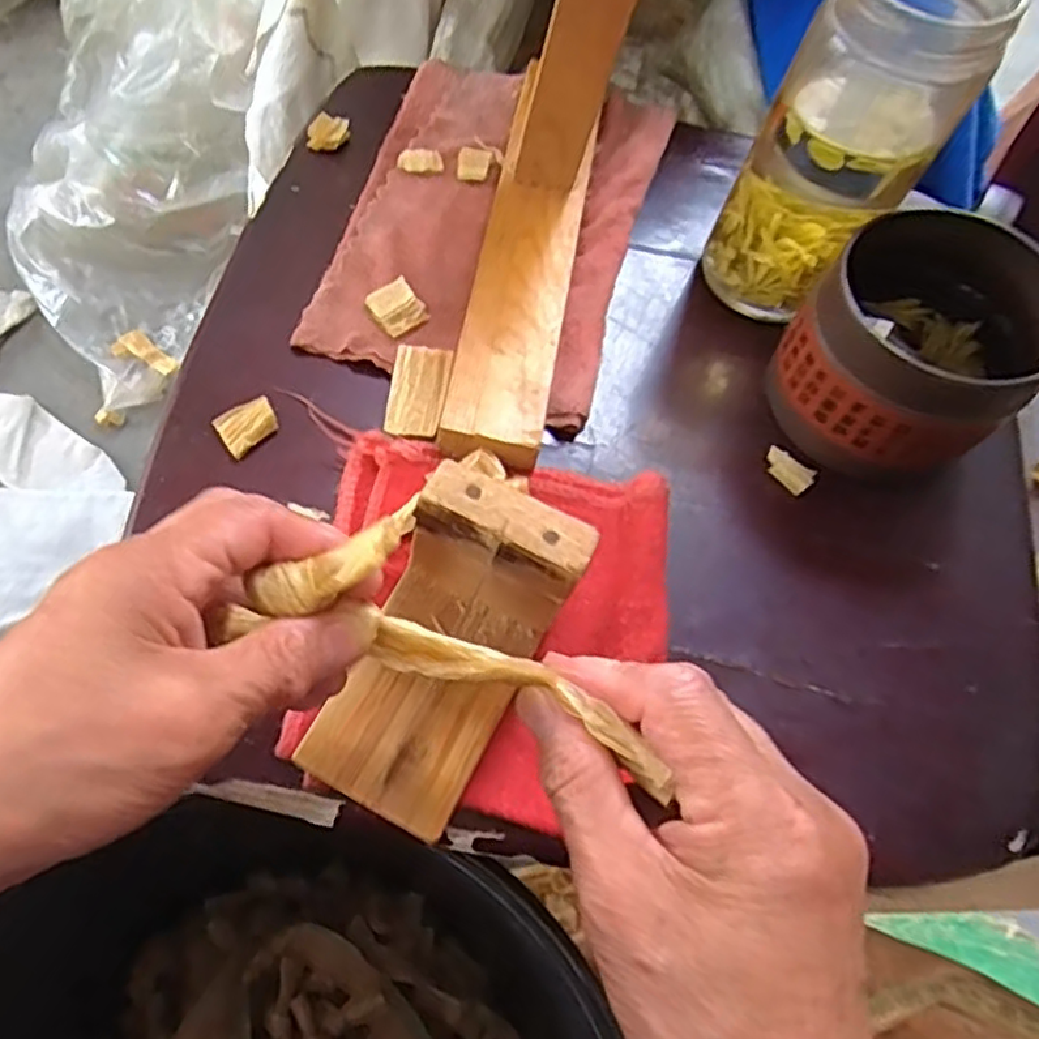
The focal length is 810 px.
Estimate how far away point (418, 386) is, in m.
0.382
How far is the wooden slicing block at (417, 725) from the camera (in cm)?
28.4
